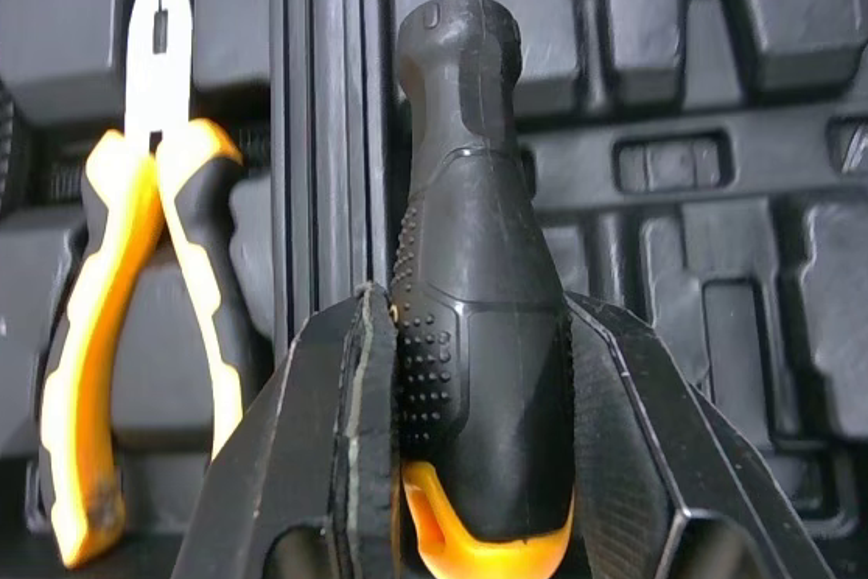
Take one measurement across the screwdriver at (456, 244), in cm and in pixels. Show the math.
Actual size ≈ 2.2 cm
Endpoints: (399, 248), (543, 239)
Apparent size = √((543 - 399)² + (248 - 239)²) = 144 px
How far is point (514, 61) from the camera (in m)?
0.106
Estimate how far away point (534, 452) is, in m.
0.080
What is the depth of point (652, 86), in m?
0.125
